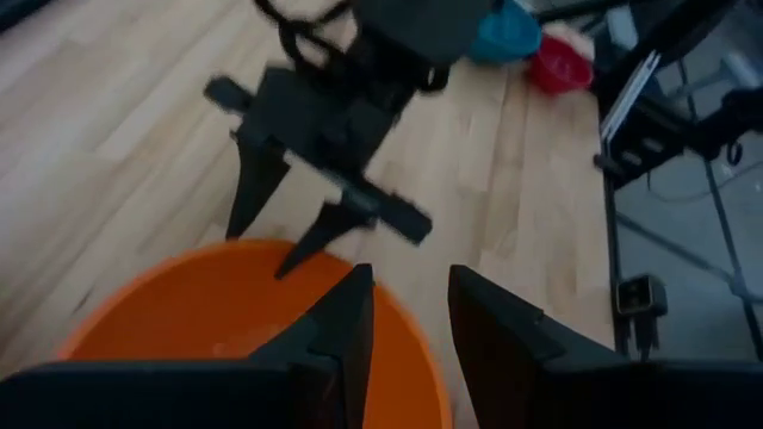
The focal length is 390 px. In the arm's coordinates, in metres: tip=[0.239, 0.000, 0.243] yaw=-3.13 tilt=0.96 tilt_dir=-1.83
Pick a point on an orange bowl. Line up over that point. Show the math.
Orange bowl: at (208, 305)
Where the gripper would land: (287, 397)
Gap right in the picture ≈ -0.070 m
Gap up in the picture ≈ 0.049 m
Picture right, in the arm's axes = (cos(yaw), sin(yaw)) = (cos(-3.13), sin(-3.13)) = (-1.000, -0.012)
Picture up, in the arm's axes = (-sin(yaw), cos(yaw)) = (0.012, -1.000)
Move = gap right × picture right + gap up × picture up = -0.070 × (-1.000, -0.012) + 0.049 × (0.012, -1.000) = (0.071, -0.048) m
Goal = tip + move = (0.239, 0.000) + (0.071, -0.048) = (0.310, -0.048) m
Distance to move = √(0.071² + (-0.048)²) = 0.086 m
Lined up already (within 0.02 m)? 0.086 ≥ 0.02, so no
